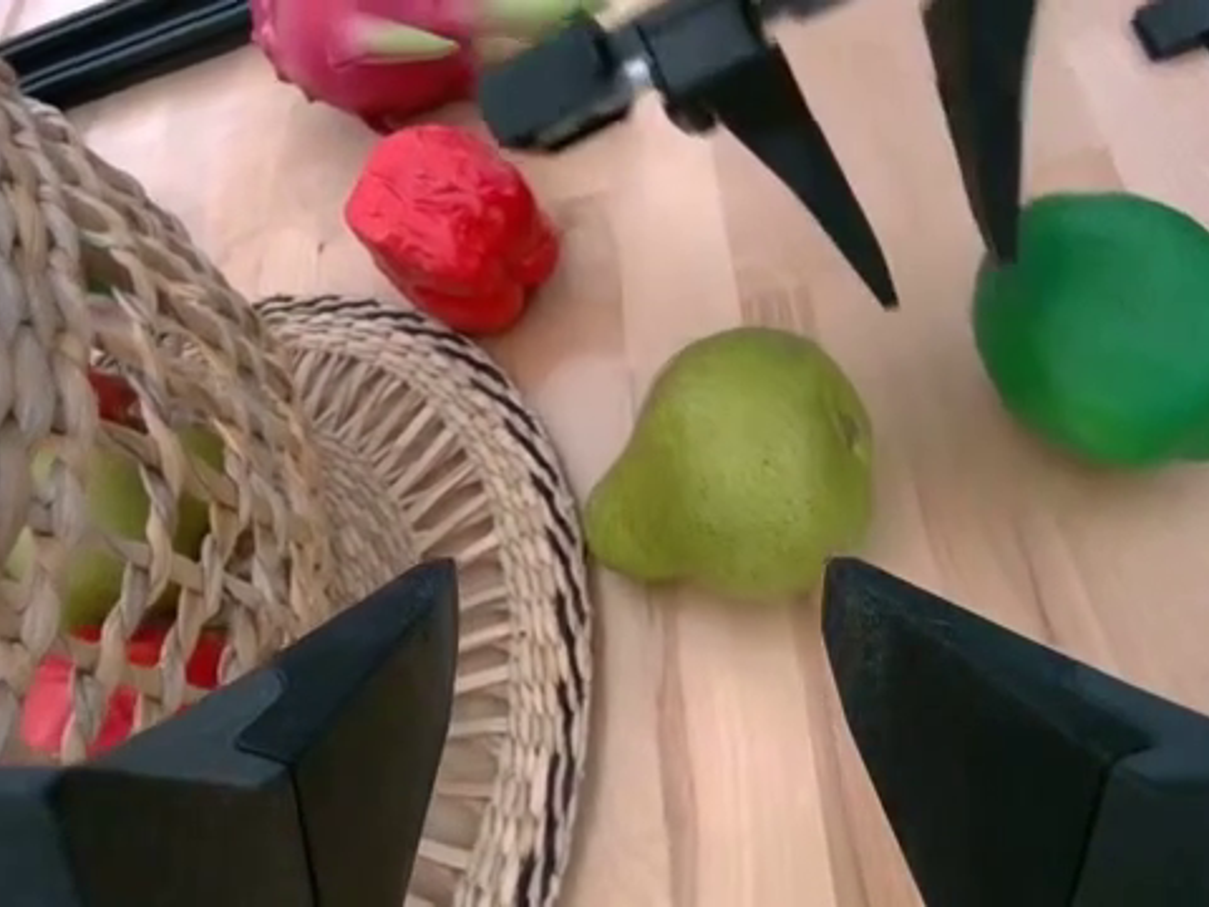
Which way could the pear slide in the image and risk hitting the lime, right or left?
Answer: right
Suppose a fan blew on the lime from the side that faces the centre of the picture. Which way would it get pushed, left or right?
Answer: right
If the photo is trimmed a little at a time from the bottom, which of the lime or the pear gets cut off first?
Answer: the pear
